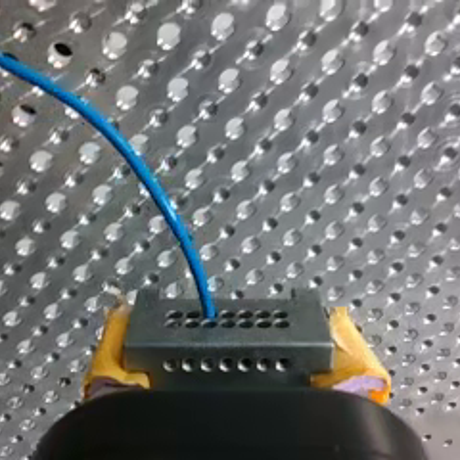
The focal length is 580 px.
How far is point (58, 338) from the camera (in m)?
0.296
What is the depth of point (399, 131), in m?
0.244
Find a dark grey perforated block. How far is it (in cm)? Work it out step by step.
Location: (227, 332)
Endpoints: (123, 338), (330, 338)
Size in the image = 330 − 123 = 207 px
Actual size ≈ 4.1 cm
Depth = focal length × actual size / size in the image = 580 × 4.1 / 207 = 11.5 cm
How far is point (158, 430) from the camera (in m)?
0.076
